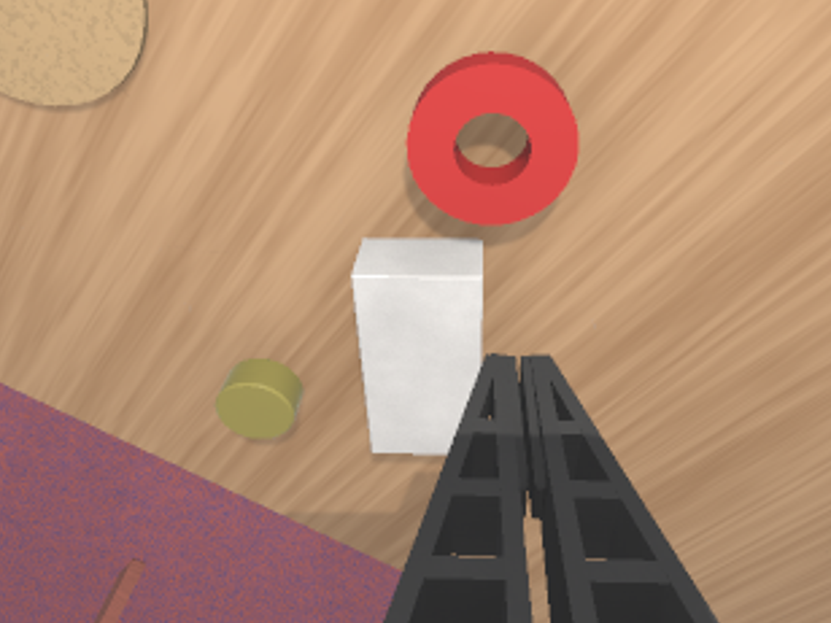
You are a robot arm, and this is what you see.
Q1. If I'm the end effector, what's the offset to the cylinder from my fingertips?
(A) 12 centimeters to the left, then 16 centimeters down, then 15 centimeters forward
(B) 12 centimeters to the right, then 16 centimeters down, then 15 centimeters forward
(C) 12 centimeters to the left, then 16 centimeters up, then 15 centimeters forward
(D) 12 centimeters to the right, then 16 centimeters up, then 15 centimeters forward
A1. (A) 12 centimeters to the left, then 16 centimeters down, then 15 centimeters forward

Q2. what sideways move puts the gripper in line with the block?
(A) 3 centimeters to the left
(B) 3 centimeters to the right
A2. (A) 3 centimeters to the left

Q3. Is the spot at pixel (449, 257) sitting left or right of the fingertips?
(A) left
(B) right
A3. (A) left

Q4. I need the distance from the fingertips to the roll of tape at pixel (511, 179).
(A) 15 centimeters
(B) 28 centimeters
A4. (A) 15 centimeters

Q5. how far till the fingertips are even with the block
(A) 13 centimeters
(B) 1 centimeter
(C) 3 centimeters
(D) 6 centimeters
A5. (A) 13 centimeters

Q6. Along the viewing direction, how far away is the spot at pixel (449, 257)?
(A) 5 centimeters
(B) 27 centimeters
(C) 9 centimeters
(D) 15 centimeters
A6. (B) 27 centimeters

